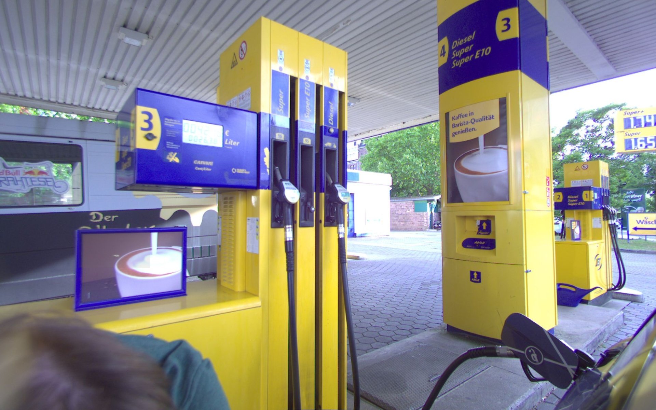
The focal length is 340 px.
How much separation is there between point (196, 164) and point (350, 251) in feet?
41.4

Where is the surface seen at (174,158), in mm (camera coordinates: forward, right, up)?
(1405, -617, 169)

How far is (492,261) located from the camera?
438 inches

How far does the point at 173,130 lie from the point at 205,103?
0.16m

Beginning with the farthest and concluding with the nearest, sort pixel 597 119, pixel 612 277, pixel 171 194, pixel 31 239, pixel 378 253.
pixel 597 119, pixel 378 253, pixel 612 277, pixel 171 194, pixel 31 239

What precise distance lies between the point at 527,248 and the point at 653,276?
295 inches

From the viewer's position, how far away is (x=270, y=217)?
846 inches

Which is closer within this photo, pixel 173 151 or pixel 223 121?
pixel 173 151

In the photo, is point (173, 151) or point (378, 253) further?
point (378, 253)

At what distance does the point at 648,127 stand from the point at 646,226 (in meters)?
5.45

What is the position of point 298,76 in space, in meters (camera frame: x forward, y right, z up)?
(1.45, -0.11, 0.52)

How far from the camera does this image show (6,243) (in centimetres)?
390

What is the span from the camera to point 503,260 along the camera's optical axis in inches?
449

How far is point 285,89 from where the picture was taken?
1.82 m

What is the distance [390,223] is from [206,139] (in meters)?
24.8

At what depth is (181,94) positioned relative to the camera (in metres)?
1.42

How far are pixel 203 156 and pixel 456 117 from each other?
315 centimetres

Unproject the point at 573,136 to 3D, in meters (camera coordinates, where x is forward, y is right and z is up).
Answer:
(26.53, 19.54, 4.83)

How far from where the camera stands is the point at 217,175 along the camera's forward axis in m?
1.51

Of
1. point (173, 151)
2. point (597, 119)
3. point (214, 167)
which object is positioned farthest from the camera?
point (597, 119)

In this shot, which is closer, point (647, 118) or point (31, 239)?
point (31, 239)

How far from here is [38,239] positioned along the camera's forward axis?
4.08 m

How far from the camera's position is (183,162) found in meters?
1.22
